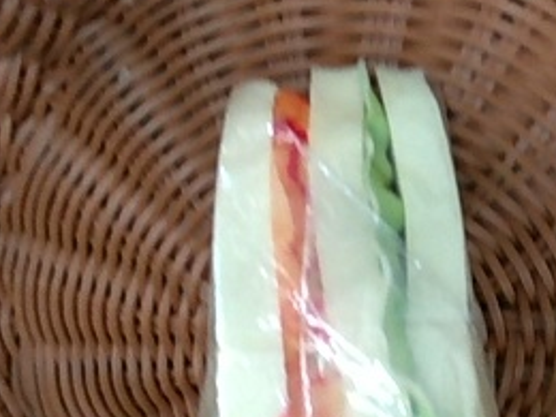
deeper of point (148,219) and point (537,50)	Point (148,219).
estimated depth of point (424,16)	19.6 cm.
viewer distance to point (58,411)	25.7 cm.
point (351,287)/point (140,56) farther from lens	Point (140,56).
